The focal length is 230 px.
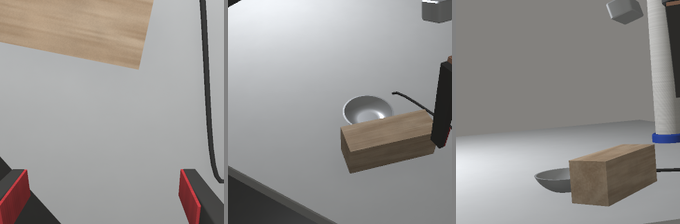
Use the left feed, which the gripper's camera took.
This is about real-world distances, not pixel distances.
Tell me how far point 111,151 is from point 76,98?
7.0cm

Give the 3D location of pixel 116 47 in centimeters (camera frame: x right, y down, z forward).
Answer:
(0.3, -4.9, 17.4)

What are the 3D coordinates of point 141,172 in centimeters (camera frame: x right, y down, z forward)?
(3.3, 7.0, 26.6)

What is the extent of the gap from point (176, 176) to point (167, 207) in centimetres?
4.4

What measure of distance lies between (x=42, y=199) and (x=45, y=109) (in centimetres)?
11.5

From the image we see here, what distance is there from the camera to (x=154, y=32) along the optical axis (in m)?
0.220

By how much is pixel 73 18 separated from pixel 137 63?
0.058 meters

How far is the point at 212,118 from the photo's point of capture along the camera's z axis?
0.242 meters

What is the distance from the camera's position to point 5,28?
0.174 metres

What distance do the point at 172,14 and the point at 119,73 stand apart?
0.247 feet

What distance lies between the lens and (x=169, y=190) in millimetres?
271

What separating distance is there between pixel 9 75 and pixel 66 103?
6.3cm

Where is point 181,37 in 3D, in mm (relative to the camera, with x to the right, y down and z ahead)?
(67, -72, 220)

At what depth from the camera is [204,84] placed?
230mm

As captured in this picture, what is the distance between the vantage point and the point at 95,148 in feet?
0.851

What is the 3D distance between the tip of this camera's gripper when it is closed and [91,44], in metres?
0.101

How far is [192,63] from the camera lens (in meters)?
0.227

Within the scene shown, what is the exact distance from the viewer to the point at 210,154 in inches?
9.84

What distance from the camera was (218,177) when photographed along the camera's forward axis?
0.844 feet
